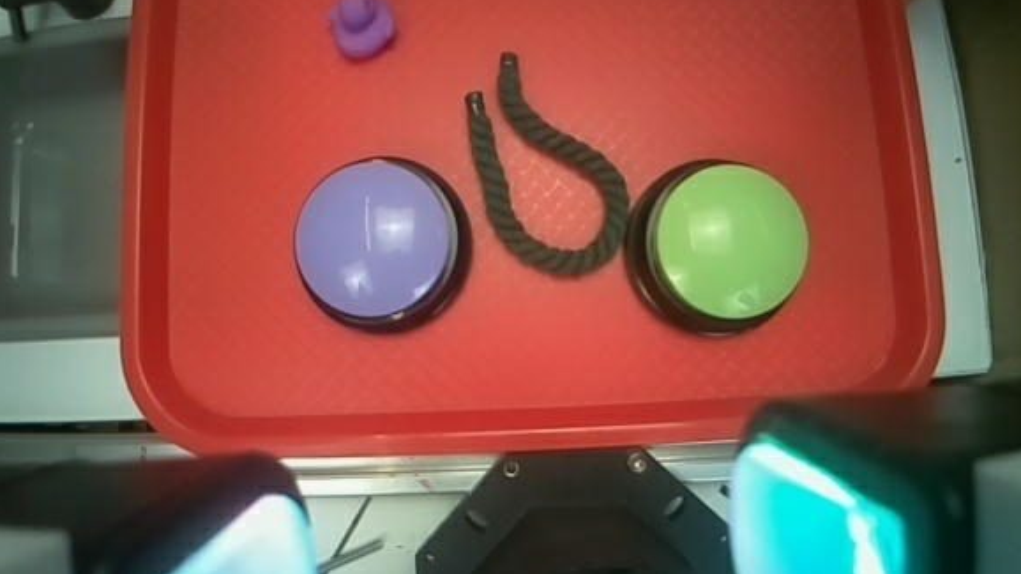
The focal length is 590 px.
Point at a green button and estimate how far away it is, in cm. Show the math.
Pixel: (730, 230)
Endpoints: (676, 187), (786, 297)
Size in the image = √((786 - 676)² + (297 - 187)²) = 156 px
Actual size ≈ 7.1 cm
Distance = focal length × actual size / size in the image = 590 × 7.1 / 156 = 26.9 cm
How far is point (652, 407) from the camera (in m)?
0.288
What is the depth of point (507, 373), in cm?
29.2
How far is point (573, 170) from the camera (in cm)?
30.2
